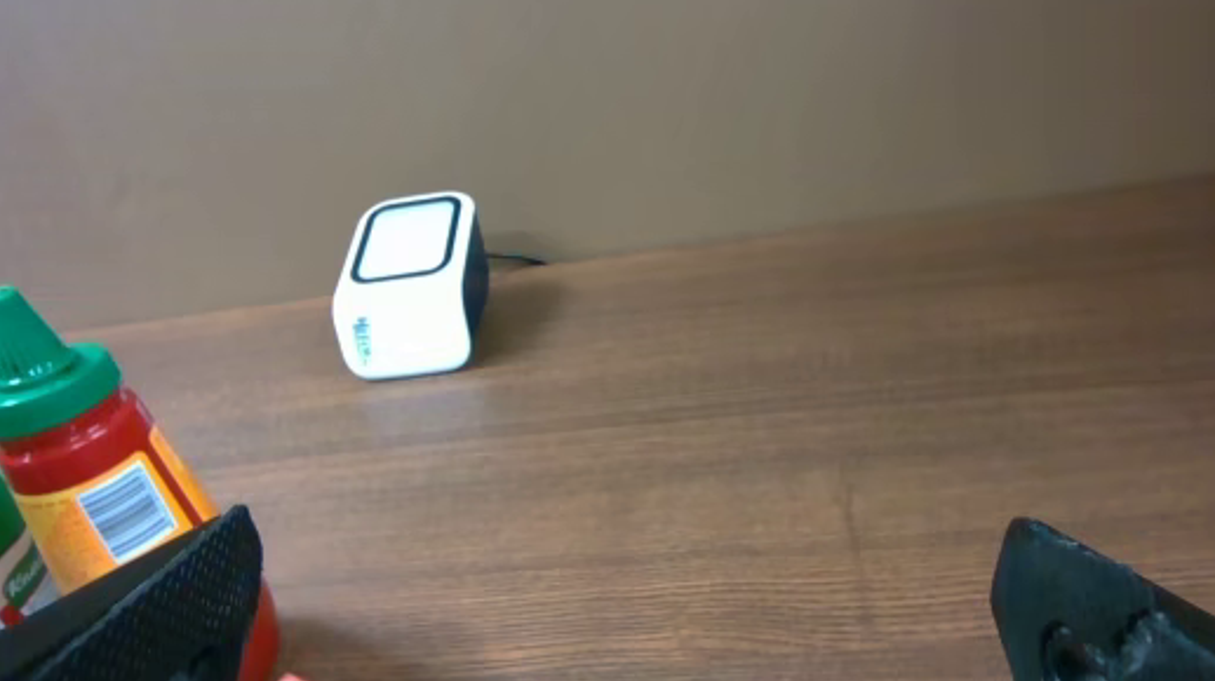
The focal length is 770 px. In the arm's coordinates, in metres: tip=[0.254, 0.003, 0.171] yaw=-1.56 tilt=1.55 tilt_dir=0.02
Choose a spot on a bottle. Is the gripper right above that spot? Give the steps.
Bottle: pixel (109, 496)
Going straight down, the gripper lands: below the picture
Gap right in the picture ≈ -0.190 m
Gap up in the picture ≈ 0.125 m
Picture right, in the arm's axes = (cos(yaw), sin(yaw)) = (cos(-1.56), sin(-1.56)) = (0.011, -1.000)
Picture up, in the arm's axes = (-sin(yaw), cos(yaw)) = (1.000, 0.011)
Move = gap right · picture right + gap up · picture up = -0.190 · (0.011, -1.000) + 0.125 · (1.000, 0.011) = (0.123, 0.191) m
Target = tip + move = (0.254, 0.003) + (0.123, 0.191) = (0.377, 0.194) m
Distance to move = √(0.123² + 0.191²) = 0.227 m
Lined up (within 0.02 m)? 0.227 ≥ 0.02, so no
